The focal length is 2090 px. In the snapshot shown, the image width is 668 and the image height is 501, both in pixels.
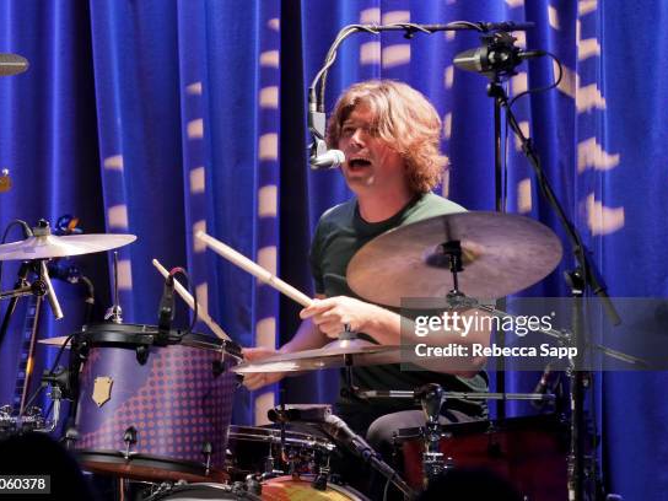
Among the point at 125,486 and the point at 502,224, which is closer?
the point at 502,224

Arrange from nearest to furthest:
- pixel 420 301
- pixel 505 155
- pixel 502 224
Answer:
pixel 502 224 < pixel 420 301 < pixel 505 155

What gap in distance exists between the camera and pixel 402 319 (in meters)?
5.50

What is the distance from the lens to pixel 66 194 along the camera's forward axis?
749cm

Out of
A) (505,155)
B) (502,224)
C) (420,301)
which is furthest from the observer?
(505,155)

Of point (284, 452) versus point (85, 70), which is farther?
point (85, 70)

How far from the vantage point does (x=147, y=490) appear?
582cm

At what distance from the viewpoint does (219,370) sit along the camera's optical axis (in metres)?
5.27

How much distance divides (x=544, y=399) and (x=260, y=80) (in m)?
2.67

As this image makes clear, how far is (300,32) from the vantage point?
7418 millimetres

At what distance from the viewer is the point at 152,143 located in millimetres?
7504

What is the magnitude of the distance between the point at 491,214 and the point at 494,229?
0.14 m

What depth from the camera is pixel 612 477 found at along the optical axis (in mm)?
6504

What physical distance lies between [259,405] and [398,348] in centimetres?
230

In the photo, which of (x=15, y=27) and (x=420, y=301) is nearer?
(x=420, y=301)

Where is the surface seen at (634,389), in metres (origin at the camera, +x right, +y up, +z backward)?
(0.93, -0.43, -6.47)

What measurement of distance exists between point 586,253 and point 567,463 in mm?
617

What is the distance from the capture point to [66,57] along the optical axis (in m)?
7.53

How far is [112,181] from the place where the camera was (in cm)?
727

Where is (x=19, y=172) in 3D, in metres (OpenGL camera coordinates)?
(-1.12, 0.28, -7.46)

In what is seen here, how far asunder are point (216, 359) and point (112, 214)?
2.06m

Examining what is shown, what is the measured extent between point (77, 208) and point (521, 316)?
7.61 ft

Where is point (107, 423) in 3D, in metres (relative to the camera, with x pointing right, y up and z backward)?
(-0.55, -0.42, -5.05)
